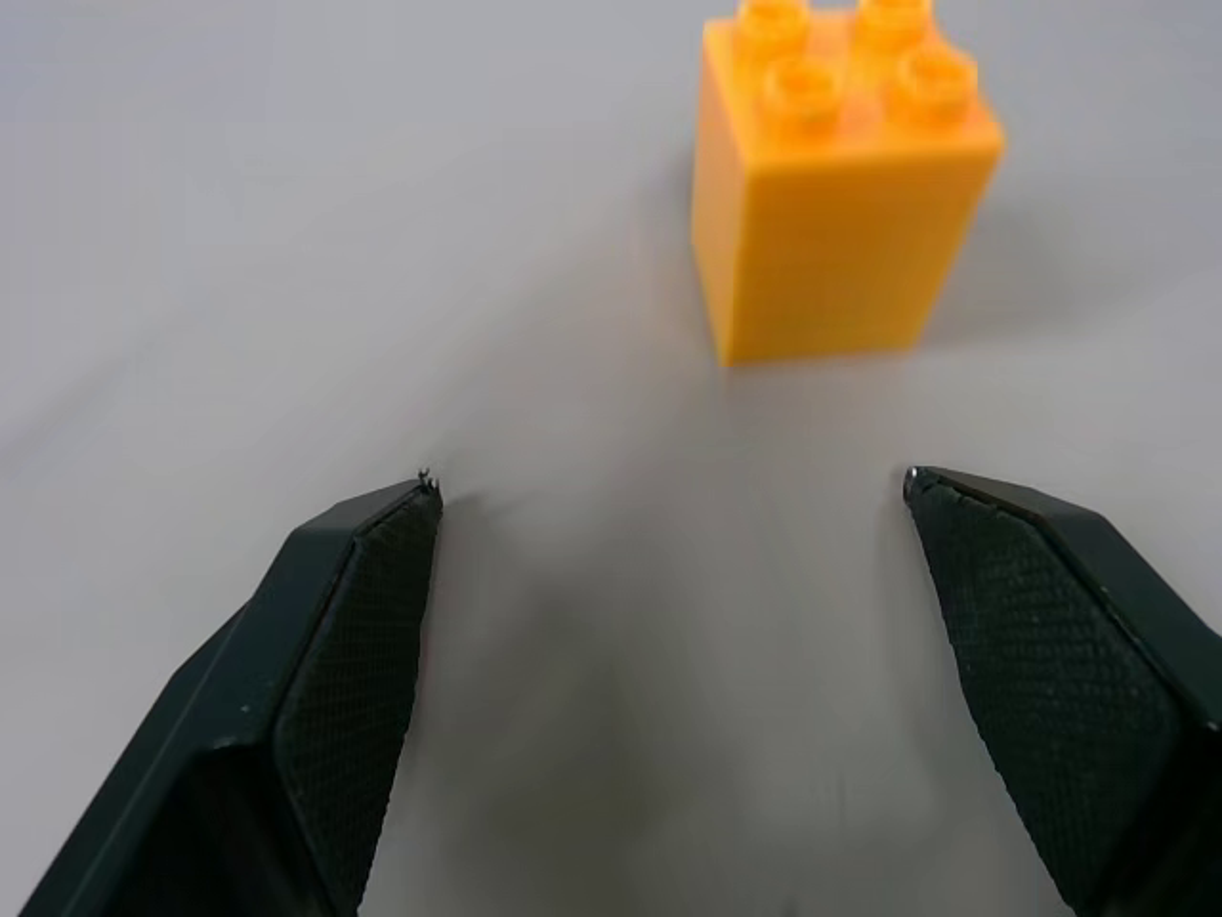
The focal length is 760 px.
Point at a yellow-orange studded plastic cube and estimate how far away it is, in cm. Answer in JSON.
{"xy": [850, 142], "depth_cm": 8.6}
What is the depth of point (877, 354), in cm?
11.5
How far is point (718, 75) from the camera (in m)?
0.10
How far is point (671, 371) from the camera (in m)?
0.11
